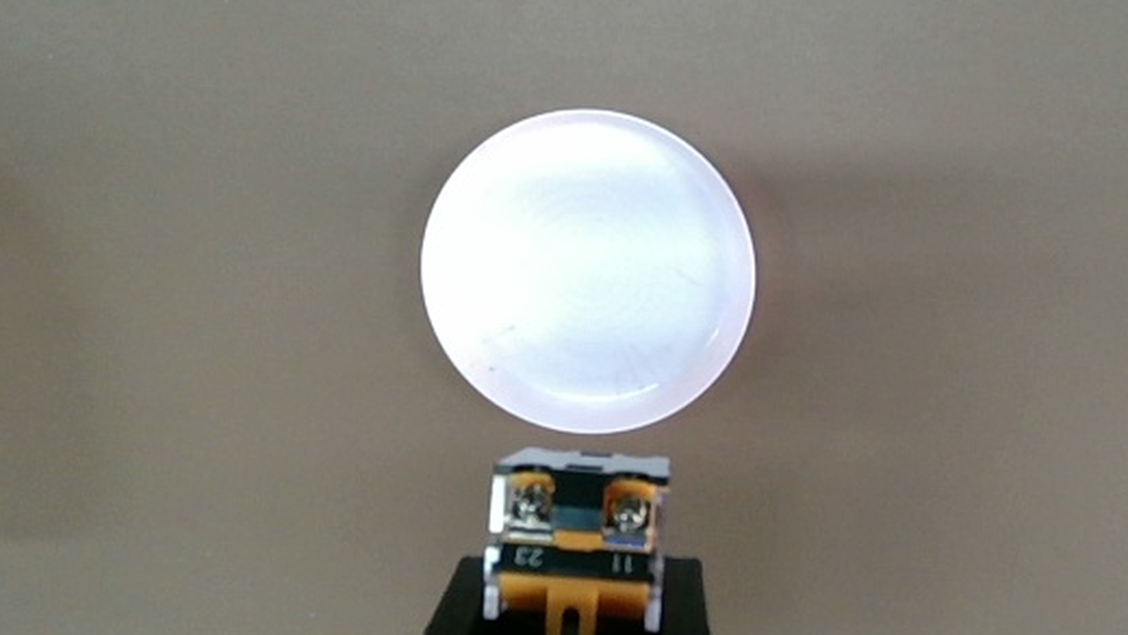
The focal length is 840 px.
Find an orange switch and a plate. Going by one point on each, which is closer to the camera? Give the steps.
Orange switch: at (575, 564), depth ~ 13.4 cm
Plate: at (588, 269), depth ~ 47.7 cm
Compare the depths: 13.4 < 47.7
Answer: orange switch
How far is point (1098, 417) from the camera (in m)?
0.493
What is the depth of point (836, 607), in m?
0.536
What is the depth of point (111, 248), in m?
0.493
